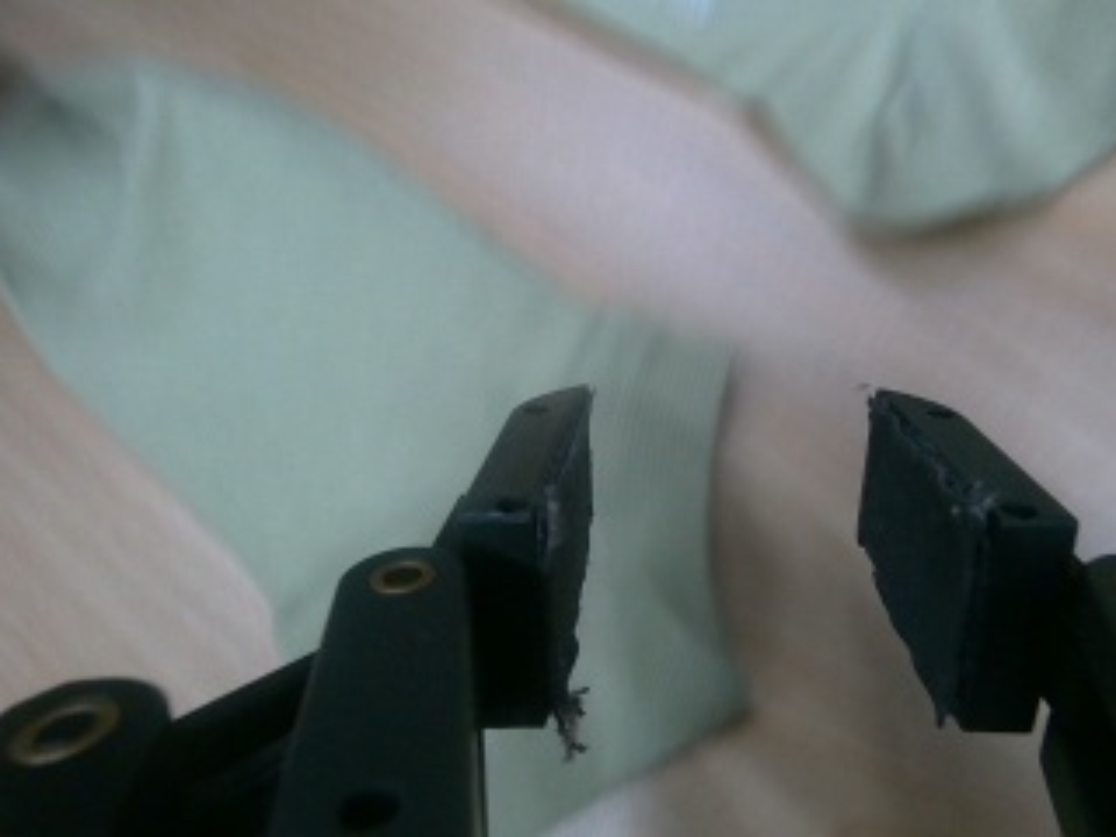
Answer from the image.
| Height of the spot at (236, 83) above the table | 0.0 inches |
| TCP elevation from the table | 1.1 inches |
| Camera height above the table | 5.4 inches |
